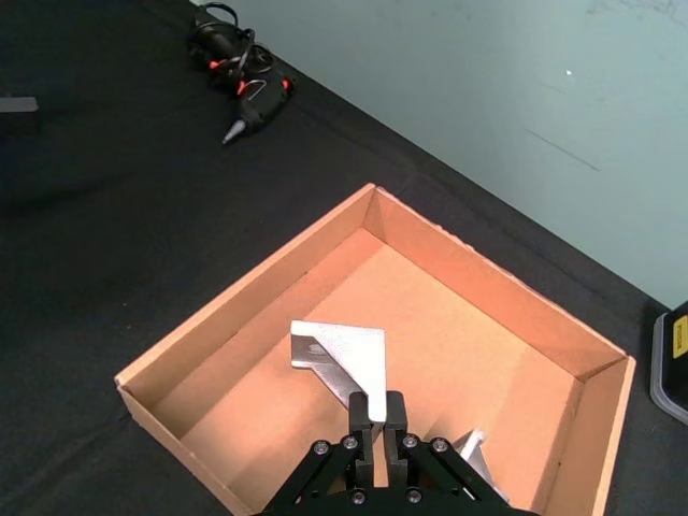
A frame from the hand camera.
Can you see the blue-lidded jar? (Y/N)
N
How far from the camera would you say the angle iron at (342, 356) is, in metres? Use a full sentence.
Seen from the camera, the angle iron at (342, 356) lies at a depth of 0.157 m.
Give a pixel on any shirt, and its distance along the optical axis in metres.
This photo doesn't show any shirt.
